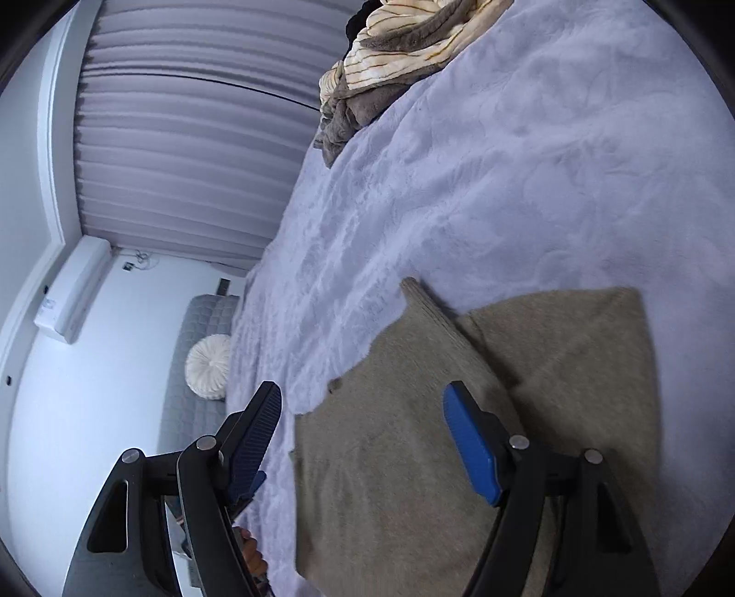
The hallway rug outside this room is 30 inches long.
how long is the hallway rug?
The hallway rug is 30 inches long.

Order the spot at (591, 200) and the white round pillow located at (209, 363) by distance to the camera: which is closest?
the spot at (591, 200)

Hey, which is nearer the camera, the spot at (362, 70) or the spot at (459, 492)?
the spot at (459, 492)

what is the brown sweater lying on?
It's lying on the pale purple-grey bedding.

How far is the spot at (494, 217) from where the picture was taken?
132mm

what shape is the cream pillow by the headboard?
It's round.

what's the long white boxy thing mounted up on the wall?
an air conditioner unit

